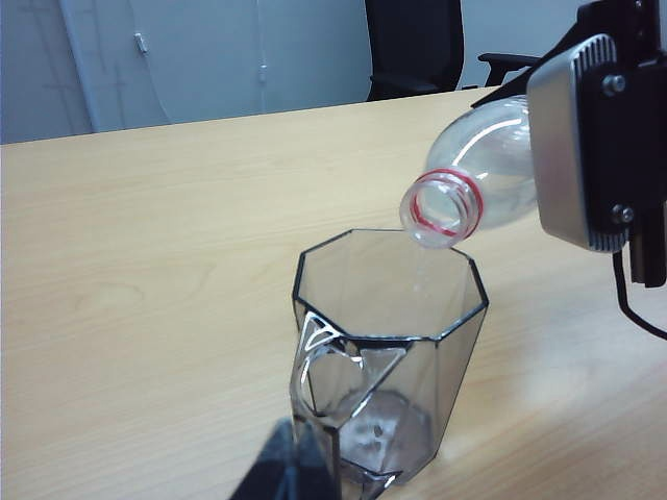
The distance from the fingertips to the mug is seventy-two millimetres.
